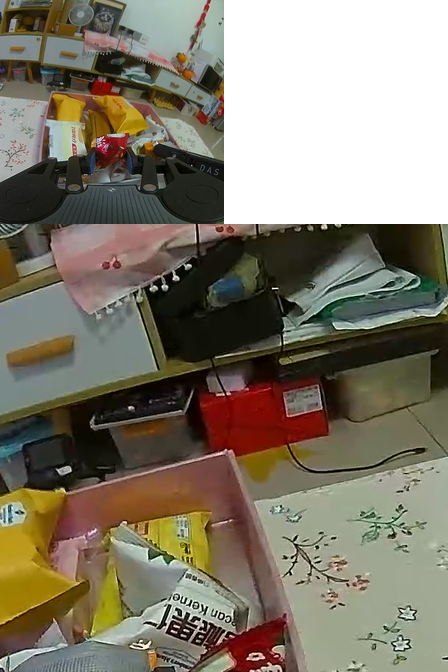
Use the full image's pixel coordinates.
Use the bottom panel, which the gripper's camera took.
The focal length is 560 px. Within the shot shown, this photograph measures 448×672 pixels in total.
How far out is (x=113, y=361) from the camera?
0.927m

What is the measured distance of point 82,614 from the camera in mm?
205

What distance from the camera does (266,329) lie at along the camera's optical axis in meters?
0.921

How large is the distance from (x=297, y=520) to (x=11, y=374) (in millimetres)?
739

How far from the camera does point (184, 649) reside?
0.184 metres

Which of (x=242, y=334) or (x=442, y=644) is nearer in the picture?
(x=442, y=644)

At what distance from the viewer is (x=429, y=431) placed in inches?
38.96

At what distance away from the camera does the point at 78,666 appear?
114mm

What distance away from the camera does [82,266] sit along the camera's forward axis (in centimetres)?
84.5

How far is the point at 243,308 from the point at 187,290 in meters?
0.094

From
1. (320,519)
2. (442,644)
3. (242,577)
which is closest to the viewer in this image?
(442,644)

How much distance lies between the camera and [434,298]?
915 millimetres

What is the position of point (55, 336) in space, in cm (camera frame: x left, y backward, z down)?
(27.1, -89.1, -19.2)

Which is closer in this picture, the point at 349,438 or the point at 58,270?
the point at 58,270

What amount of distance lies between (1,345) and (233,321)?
38.8 centimetres

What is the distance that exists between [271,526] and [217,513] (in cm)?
3.2

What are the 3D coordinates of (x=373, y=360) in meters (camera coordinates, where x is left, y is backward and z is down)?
(-0.273, -0.976, -0.161)
